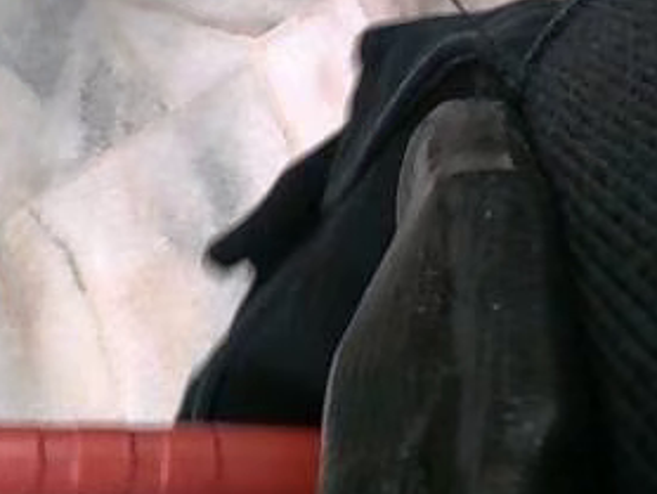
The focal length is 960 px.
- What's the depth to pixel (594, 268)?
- around 6.3 cm
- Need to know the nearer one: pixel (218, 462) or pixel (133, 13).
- pixel (218, 462)
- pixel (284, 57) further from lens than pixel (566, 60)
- yes
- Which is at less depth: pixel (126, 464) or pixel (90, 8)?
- pixel (126, 464)
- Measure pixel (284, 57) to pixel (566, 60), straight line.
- around 79.5 cm
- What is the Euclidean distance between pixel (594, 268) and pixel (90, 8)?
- around 87.8 cm
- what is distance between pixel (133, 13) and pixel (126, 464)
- around 79.5 cm
